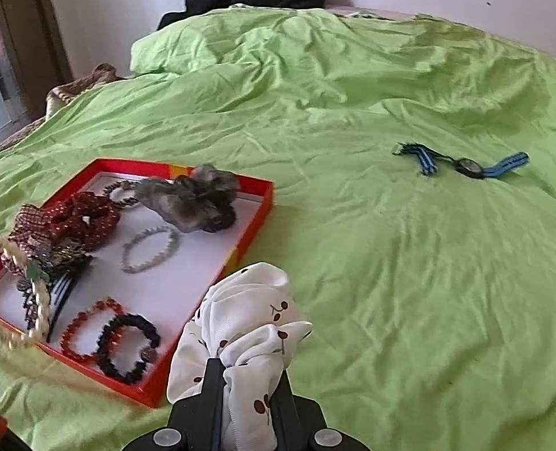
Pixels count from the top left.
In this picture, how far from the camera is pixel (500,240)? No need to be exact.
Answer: 36 centimetres.
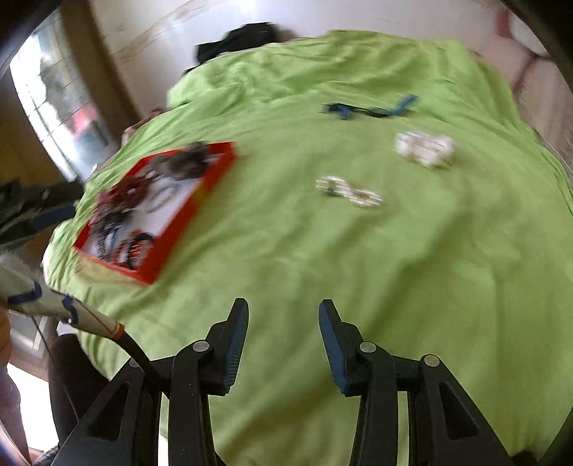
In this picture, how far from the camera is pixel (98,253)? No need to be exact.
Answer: 25 centimetres.
